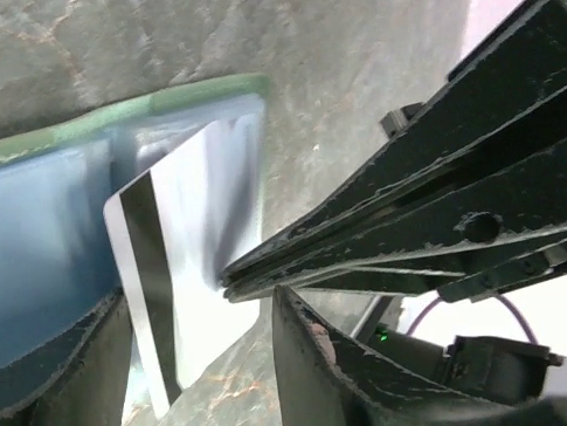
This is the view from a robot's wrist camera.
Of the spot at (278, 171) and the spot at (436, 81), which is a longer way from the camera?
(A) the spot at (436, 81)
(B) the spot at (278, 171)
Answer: A
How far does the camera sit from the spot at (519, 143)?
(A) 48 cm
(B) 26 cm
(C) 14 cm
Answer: C
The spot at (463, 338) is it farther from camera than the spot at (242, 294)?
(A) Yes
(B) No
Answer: A
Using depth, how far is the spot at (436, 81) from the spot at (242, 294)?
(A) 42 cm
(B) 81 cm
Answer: A
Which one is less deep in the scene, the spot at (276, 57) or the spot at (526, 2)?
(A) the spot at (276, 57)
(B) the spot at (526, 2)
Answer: B
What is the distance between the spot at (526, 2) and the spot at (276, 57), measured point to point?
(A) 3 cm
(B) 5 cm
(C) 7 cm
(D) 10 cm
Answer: D
